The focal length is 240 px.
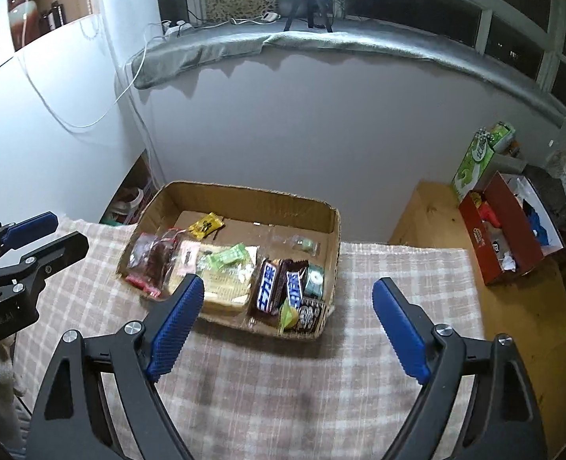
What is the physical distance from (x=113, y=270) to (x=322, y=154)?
24.87 inches

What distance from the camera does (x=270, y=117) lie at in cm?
62.2

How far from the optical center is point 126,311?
283 mm

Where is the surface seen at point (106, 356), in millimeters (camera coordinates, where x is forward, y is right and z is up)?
(57, -58, -43)

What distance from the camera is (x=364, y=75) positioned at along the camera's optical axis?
0.488 metres

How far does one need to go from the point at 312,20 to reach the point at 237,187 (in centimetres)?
59.1

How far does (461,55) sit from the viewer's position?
51.4 cm

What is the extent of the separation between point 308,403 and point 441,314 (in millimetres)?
204

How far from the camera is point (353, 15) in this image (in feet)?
2.708

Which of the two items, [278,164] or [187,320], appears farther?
[278,164]

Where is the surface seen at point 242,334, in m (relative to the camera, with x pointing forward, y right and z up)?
(0.272, -0.048, -0.127)

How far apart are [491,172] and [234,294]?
2.566 feet

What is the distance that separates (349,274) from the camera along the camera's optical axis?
1.024 ft

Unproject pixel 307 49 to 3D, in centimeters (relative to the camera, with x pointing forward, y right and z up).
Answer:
(45.4, 5.7, 41.9)

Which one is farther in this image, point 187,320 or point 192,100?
point 192,100

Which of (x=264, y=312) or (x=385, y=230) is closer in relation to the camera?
(x=264, y=312)

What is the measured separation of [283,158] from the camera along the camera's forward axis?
2.425 feet

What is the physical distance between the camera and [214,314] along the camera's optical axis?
26.2 cm

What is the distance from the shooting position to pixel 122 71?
478mm

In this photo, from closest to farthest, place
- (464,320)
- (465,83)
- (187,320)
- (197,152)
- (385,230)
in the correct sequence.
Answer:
(187,320), (464,320), (465,83), (197,152), (385,230)

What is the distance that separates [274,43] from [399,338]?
59.5cm

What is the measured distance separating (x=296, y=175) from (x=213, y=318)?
641mm

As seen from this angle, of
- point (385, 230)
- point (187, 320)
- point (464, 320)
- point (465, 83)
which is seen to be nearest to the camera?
point (187, 320)
